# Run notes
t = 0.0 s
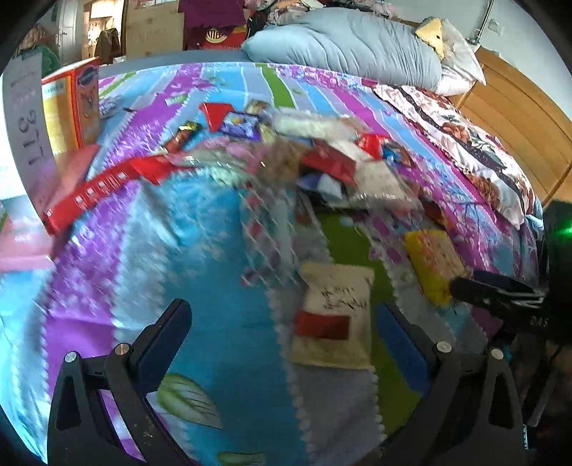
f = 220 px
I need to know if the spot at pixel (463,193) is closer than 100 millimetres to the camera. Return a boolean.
false
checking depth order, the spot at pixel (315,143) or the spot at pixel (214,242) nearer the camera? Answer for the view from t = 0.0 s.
spot at pixel (214,242)
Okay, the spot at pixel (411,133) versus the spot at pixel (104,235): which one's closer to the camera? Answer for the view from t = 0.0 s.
spot at pixel (104,235)
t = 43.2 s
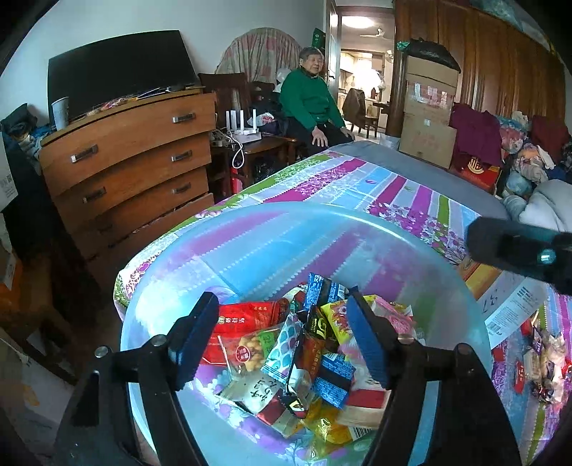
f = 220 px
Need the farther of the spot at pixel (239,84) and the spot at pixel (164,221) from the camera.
spot at pixel (239,84)
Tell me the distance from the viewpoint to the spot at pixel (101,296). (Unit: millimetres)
764
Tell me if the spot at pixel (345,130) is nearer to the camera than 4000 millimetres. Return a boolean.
true
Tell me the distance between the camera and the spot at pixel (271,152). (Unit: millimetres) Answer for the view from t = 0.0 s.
187
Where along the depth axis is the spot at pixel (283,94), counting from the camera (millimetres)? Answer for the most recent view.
1382
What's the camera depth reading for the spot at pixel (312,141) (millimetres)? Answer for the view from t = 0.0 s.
206
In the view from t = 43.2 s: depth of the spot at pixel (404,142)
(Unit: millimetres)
1395
